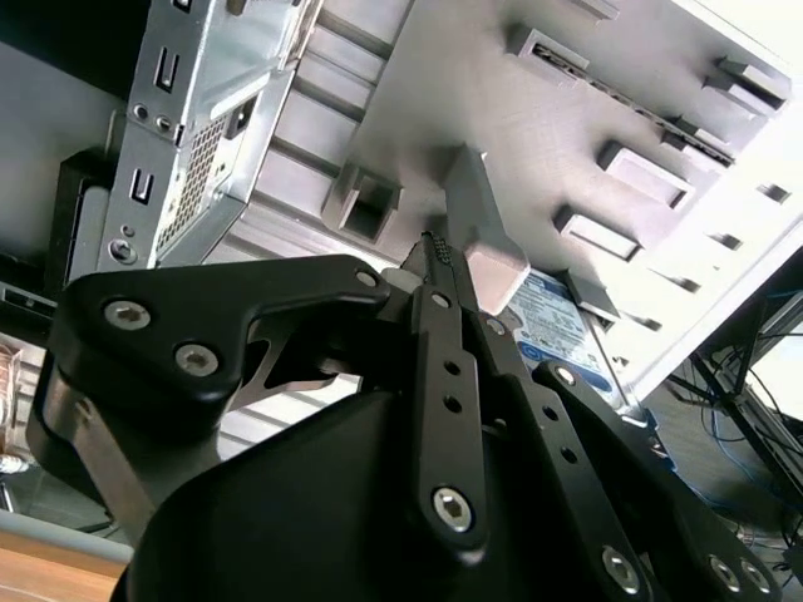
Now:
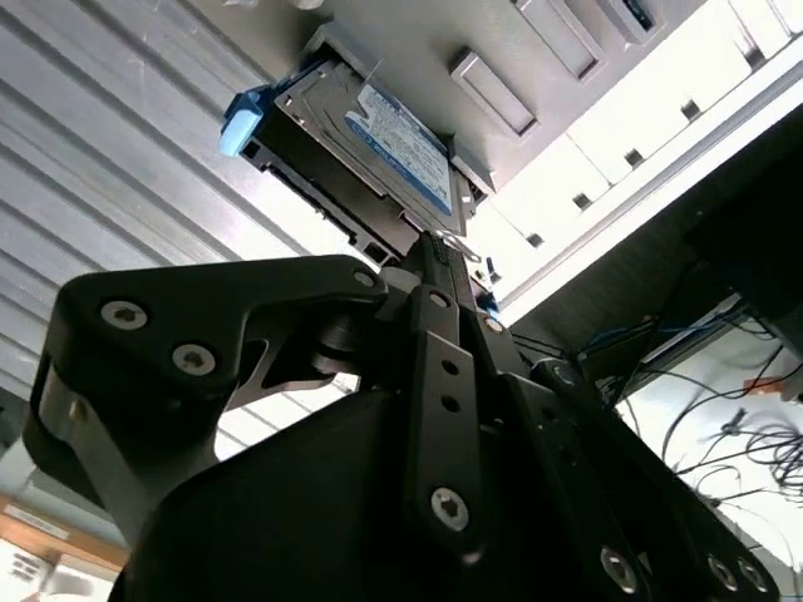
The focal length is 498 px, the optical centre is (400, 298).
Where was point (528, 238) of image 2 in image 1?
[646, 324]
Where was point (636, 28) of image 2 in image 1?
[715, 166]
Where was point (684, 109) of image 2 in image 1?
[772, 197]
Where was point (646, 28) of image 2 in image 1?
[726, 165]
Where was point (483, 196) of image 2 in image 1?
[611, 323]
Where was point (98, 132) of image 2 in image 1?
hidden
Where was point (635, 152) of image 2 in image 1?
[731, 237]
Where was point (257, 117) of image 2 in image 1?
hidden
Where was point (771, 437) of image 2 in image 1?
out of view
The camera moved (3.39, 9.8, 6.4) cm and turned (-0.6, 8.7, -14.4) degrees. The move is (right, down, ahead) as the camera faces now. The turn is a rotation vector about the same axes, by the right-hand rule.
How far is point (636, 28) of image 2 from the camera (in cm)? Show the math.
In image 1: (715, 166)
Lens distortion: small
Corrected for the turn = (715, 166) rotated by (0.6, -8.7, 14.4) degrees = (640, 238)
Shift in y = 238 - 28 = 210 px
Pixels from centre = 238 - 298 = -60 px
Depth = (focal length * move down - pixels from centre * move ahead) / shift = (498 * 9.8 - (-60) * 6.4) / 210 = (4880.4 - (-384)) / 210 = 5264.4 / 210 = 25.1 cm
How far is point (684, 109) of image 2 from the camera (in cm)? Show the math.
In image 1: (772, 197)
Lens distortion: small
Corrected for the turn = (772, 197) rotated by (0.6, -8.7, 14.4) degrees = (679, 279)
Shift in y = 279 - 109 = 170 px
Pixels from centre = 279 - 298 = -19 px
Depth = (focal length * move down - pixels from centre * move ahead) / shift = (498 * 9.8 - (-19) * 6.4) / 170 = (4880.4 - (-121.6)) / 170 = 5002 / 170 = 29.4 cm
